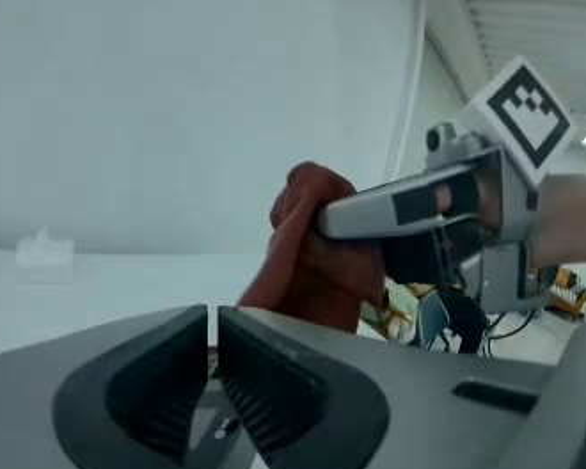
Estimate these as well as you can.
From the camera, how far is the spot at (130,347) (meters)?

0.067 m

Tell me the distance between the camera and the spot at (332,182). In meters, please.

0.188 m

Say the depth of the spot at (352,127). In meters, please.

1.123 m

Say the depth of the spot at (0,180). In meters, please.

0.323 m

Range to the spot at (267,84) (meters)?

0.715 m

